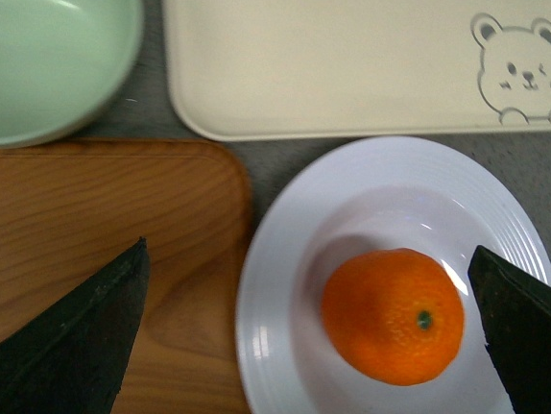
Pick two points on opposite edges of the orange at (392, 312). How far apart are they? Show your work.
Real span ≈ 6.4 cm
Endpoints: (392, 251), (392, 384)
Span in pixels = 384 - 251 = 133 px
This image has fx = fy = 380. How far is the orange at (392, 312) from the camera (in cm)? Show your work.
Depth = focal length * real span / span in pixels = 380 * 6.4 / 133 = 18.3 cm
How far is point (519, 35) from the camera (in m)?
0.340
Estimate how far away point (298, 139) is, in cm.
26.7
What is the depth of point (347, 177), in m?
0.236
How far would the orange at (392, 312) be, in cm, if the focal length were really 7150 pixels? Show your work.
Depth = focal length * real span / span in pixels = 7150 * 6.4 / 133 = 344.1 cm
